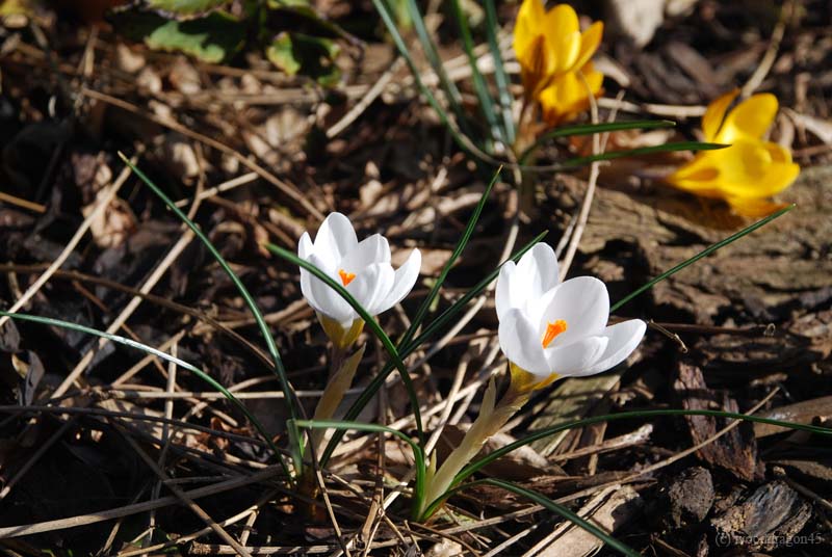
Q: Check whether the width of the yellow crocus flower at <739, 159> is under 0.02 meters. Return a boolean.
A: false
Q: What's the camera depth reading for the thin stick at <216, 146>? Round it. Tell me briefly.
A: The thin stick at <216, 146> sits about 0.37 meters away.
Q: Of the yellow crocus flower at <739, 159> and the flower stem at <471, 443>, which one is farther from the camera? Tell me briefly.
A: That would be the yellow crocus flower.
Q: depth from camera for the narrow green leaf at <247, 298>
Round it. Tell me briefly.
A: That's 0.26 meters.
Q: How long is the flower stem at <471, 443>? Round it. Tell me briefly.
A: About 0.04 meters, I think.
